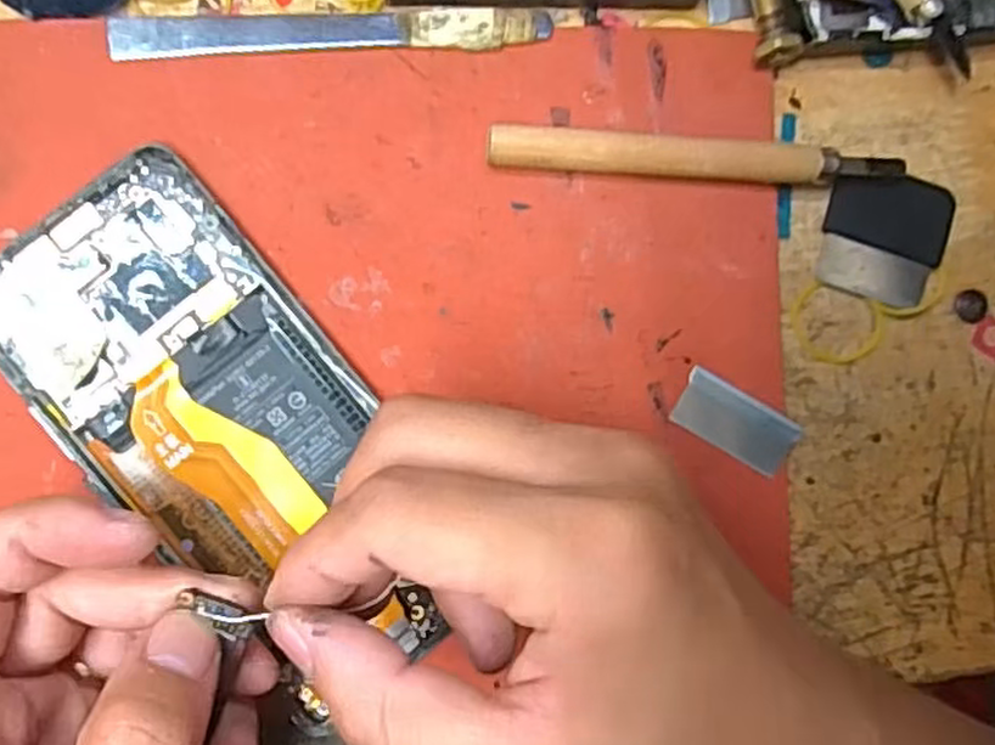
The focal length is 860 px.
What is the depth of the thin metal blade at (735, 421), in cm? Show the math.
Edges: (681, 393), (790, 456)
True size across the line of sight ~ 3.8 cm
Apparent size = sqrt((790 - 681)**2 + (456 - 393)**2) = 126 px
Depth = focal length * true size / apparent size = 860 * 3.8 / 126 = 25.9 cm
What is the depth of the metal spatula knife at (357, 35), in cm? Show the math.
Edges: (107, 40), (555, 29)
True size across the line of sight ~ 12.9 cm
Apparent size = sqrt((555 - 107)**2 + (40 - 29)**2) = 448 px
Depth = focal length * true size / apparent size = 860 * 12.9 / 448 = 24.8 cm
